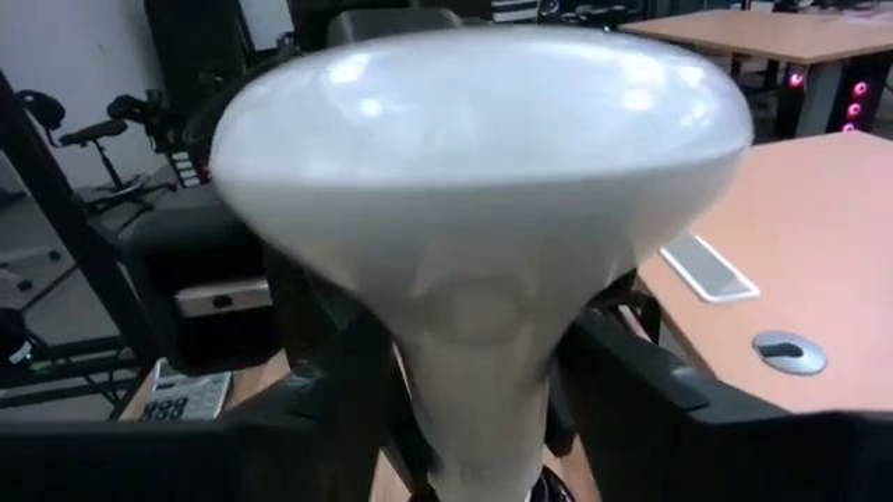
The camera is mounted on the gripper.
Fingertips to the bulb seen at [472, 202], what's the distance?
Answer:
~5.3 cm
